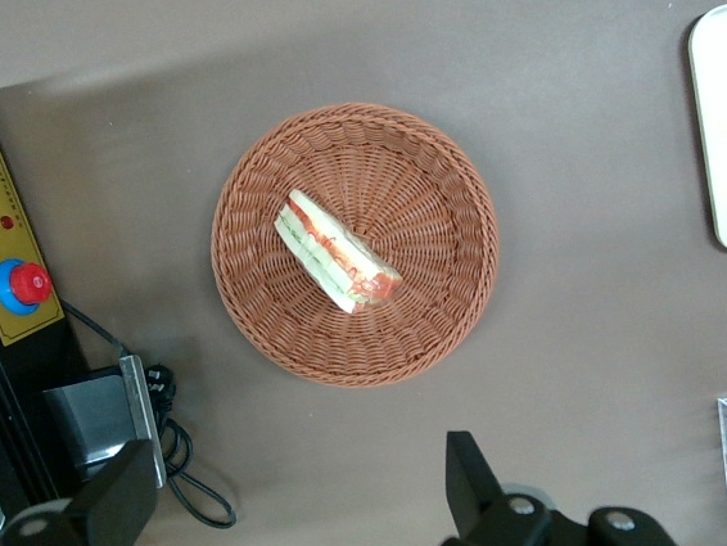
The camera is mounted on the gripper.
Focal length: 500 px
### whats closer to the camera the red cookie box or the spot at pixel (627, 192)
can't see any red cookie box

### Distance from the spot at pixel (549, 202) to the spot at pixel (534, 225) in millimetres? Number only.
30

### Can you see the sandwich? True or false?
true

